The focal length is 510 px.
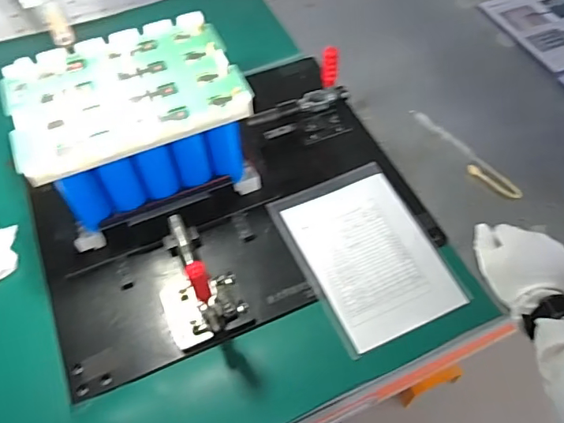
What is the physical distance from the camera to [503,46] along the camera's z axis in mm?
870

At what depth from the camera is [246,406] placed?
54.3cm

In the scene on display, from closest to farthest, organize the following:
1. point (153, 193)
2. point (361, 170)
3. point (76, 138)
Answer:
1. point (76, 138)
2. point (153, 193)
3. point (361, 170)

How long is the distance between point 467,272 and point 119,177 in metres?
0.429

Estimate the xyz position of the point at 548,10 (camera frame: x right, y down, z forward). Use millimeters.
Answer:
(484, -365, 901)

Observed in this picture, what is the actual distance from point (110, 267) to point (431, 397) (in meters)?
0.898

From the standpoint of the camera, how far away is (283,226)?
2.159ft

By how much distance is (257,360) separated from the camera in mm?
570

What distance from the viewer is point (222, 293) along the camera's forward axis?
583mm

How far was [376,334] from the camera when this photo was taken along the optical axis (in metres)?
0.575

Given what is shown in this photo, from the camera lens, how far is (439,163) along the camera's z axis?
68.8 cm

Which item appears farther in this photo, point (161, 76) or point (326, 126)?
point (326, 126)

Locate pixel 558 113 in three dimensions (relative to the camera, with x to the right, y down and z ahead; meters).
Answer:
(0.419, -0.148, 0.749)

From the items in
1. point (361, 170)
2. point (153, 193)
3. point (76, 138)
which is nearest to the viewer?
point (76, 138)

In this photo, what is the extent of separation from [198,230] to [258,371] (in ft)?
0.633

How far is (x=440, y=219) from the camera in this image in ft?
2.150

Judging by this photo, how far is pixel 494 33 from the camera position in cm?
89.2

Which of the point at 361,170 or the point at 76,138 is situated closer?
the point at 76,138

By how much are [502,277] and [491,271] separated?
0.013 m

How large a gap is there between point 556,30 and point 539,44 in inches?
1.84

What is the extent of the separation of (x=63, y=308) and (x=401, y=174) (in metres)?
0.464

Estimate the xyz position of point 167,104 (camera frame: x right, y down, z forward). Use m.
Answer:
(-0.127, -0.119, 0.568)
